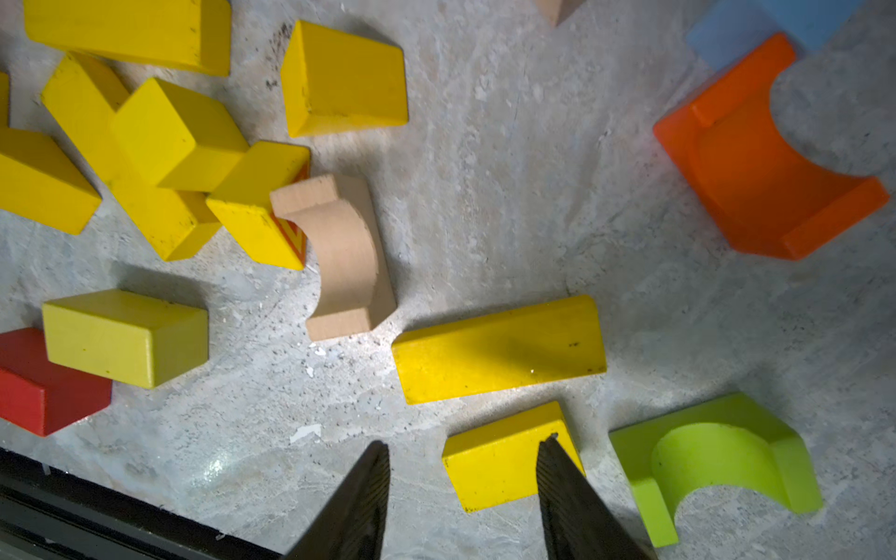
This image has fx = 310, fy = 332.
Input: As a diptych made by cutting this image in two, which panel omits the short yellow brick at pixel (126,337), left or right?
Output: right
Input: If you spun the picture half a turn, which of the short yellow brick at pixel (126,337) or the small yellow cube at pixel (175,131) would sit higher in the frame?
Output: the short yellow brick
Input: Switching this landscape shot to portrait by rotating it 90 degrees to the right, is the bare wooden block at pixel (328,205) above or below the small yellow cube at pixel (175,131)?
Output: below
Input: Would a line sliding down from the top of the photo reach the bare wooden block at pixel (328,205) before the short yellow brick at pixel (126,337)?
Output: yes
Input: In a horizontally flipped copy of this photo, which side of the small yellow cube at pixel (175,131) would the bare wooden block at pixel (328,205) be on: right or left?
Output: left
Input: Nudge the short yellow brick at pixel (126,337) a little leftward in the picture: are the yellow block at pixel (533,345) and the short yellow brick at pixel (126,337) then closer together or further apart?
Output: further apart
